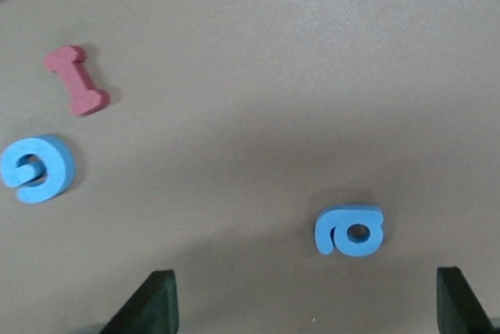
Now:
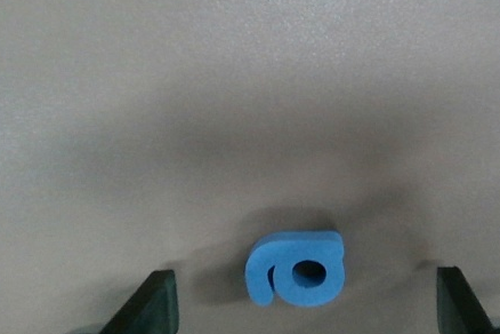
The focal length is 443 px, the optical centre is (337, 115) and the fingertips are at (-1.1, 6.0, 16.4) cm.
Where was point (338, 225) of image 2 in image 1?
[380, 201]
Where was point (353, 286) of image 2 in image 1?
[389, 243]
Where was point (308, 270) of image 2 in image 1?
[358, 230]
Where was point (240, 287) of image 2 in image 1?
[311, 241]
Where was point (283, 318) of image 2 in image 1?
[339, 264]
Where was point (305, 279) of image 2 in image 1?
[356, 237]
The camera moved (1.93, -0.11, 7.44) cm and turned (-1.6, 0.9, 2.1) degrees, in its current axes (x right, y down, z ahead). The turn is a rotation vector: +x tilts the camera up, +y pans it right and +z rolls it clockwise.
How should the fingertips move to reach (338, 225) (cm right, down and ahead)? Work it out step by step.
Match in image 1: (380, 201)
Lens distortion: small
Corrected for the turn = (380, 201) rotated by (1.6, -0.9, -2.1) degrees = (376, 187)
Parallax in x = 376 - 338 = 38 px
Pixels from centre = 376 - 337 = 39 px
Depth = (focal length * move right - pixels from centre * move ahead) / parallax = (443 * 1.93 - 39 * 7.44) / 38 = (854.99 - 290.16) / 38 = 564.83 / 38 = 14.9 cm
Right of the camera = (x - centre x) * depth / focal length = (338 - 337) * 14.9 / 443 = 0.0 cm
Down from the camera = (y - centre y) * depth / focal length = (225 - 115) * 14.9 / 443 = 3.7 cm
From the fingertips = (right, down, depth) - fingertips = (0.0, 3.7, 14.9) - (-1.1, 6.0, 16.4) = (1.1, -2.3, -1.5) cm
Between the fingers? no
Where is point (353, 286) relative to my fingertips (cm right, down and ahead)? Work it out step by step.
Match in image 1: (389, 243)
Lens distortion: small
Corrected for the turn = (389, 243) rotated by (1.6, -0.9, -2.1) degrees = (386, 228)
Parallax in y = 228 - 286 = -58 px
Pixels from centre = 228 - 115 = 113 px
Depth = (focal length * move down - pixels from centre * move ahead) / parallax = (443 * (-0.11) - 113 * 7.44) / (-58) = (-48.73 - 840.72) / (-58) = -889.45 / (-58) = 15.3 cm
Right of the camera = (x - centre x) * depth / focal length = (353 - 337) * 15.3 / 443 = 0.6 cm
Down from the camera = (y - centre y) * depth / focal length = (286 - 115) * 15.3 / 443 = 5.9 cm
From the fingertips = (right, down, depth) - fingertips = (0.6, 5.9, 15.3) - (-1.1, 6.0, 16.4) = (1.7, -0.1, -1.1) cm
Between the fingers? yes
